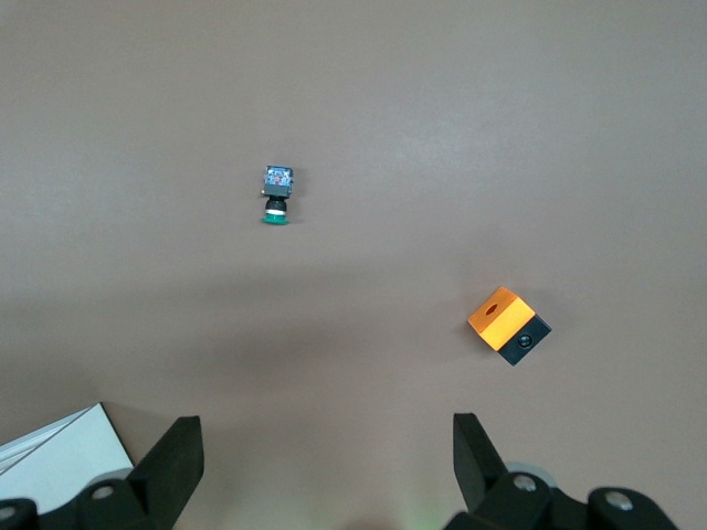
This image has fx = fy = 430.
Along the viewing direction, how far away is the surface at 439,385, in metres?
~0.652 metres

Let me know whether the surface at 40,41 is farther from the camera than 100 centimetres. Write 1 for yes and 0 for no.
0

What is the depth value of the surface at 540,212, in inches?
~23.8 inches

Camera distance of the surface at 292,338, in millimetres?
~648 millimetres

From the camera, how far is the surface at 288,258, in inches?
~24.7 inches

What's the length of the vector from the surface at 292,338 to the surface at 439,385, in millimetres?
~235 millimetres

